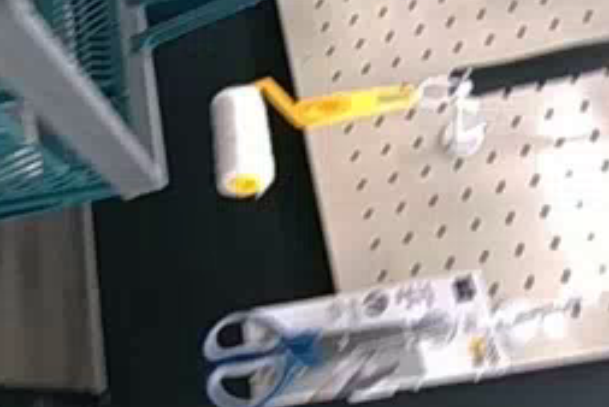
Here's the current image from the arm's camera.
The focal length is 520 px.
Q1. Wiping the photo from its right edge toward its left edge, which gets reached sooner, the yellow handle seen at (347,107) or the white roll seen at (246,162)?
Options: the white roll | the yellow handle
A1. the yellow handle

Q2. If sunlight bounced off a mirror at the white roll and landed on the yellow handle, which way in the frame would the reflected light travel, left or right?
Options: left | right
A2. right

